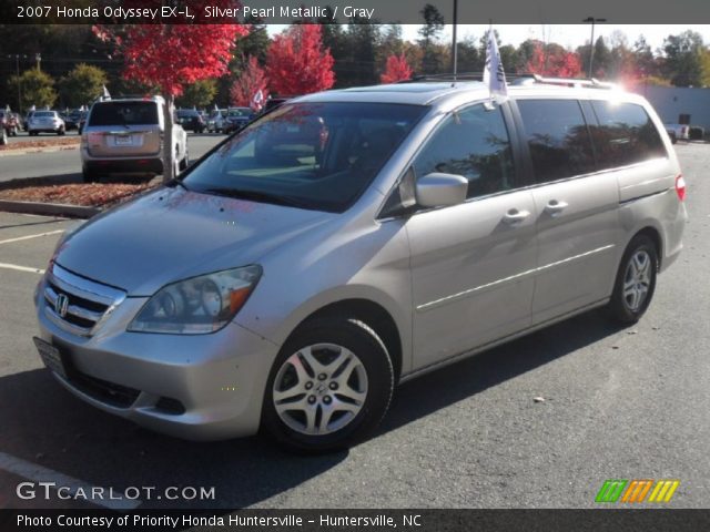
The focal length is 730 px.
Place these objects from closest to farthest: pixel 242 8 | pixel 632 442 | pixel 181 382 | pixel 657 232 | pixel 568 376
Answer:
pixel 181 382, pixel 632 442, pixel 568 376, pixel 657 232, pixel 242 8

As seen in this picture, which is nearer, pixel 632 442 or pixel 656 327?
pixel 632 442

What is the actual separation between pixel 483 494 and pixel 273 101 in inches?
626

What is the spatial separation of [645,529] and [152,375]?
223 centimetres

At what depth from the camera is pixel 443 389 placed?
459cm

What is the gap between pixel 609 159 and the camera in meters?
5.41

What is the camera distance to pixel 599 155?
5.34 metres

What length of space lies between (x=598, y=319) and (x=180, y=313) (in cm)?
401

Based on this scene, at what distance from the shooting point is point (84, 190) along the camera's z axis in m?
12.8

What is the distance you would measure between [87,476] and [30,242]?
21.0ft

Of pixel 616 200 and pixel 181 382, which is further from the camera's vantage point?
pixel 616 200

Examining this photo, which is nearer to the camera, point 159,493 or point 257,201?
point 159,493

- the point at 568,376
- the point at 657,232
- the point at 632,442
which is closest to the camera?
the point at 632,442

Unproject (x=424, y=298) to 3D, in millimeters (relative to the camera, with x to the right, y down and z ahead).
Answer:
(376, 177, 3959)

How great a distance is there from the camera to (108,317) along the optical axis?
10.8ft

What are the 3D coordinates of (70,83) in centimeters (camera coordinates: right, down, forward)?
(-2749, -1763, 7056)

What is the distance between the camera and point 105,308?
333 centimetres

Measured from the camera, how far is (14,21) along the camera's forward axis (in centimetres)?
6762

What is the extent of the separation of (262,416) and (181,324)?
61cm

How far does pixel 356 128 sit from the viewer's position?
4.39 meters

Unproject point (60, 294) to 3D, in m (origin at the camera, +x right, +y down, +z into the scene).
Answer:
(-1.46, 0.14, 3.63)

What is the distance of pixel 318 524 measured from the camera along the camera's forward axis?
3.11m

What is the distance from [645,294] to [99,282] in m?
4.36
